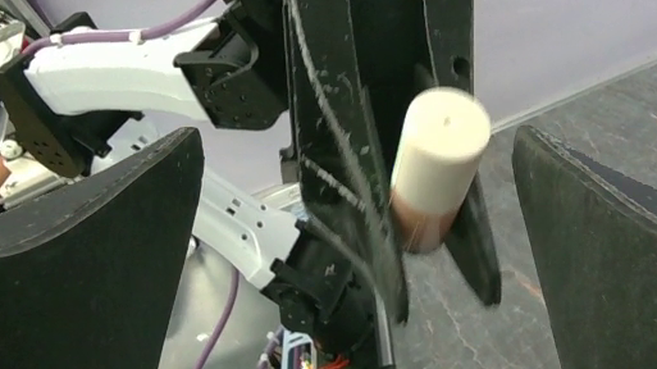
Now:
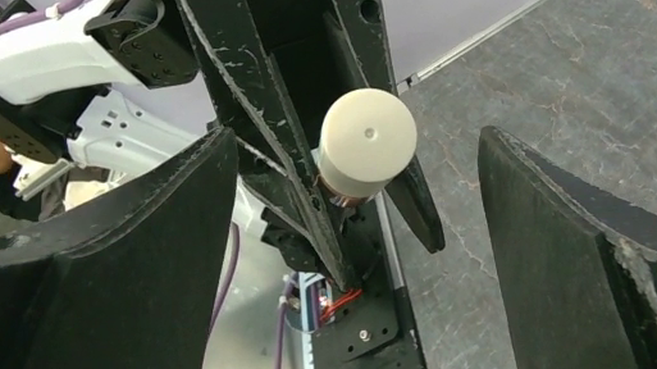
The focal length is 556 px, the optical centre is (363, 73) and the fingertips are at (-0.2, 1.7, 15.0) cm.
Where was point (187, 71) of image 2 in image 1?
[269, 117]
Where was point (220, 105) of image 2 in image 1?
[302, 130]
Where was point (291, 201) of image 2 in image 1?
[350, 234]
